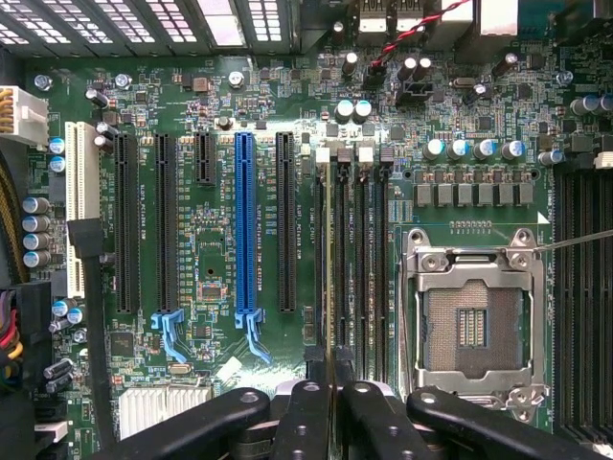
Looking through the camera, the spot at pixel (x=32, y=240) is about nineteen centimetres away.
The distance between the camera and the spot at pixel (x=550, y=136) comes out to twenty centimetres.
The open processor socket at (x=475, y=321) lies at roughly nineteen centimetres from the camera.
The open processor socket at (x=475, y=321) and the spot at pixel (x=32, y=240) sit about twenty-three centimetres from each other.
